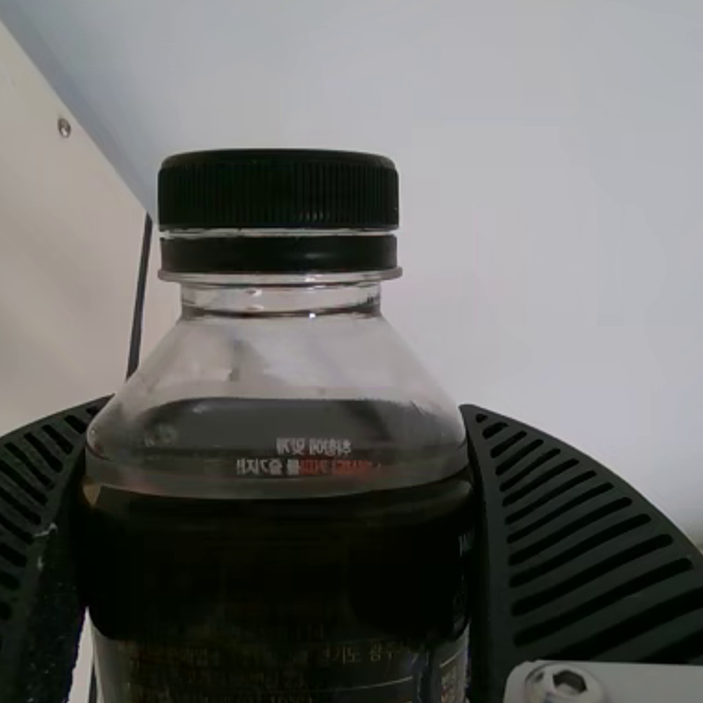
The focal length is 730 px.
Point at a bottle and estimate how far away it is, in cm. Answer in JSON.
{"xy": [275, 535], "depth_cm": 9.1}
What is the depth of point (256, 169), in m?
0.10
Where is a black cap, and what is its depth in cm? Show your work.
Pixel: (214, 188)
Edge pixels: (278, 150), (278, 228)
Size in the image = 228 - 150 = 78 px
Physical size: about 1.0 cm
Distance = focal length * physical size / size in the image = 730 * 1.0 / 78 = 9.4 cm
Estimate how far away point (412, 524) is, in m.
0.10
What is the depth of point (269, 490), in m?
0.09
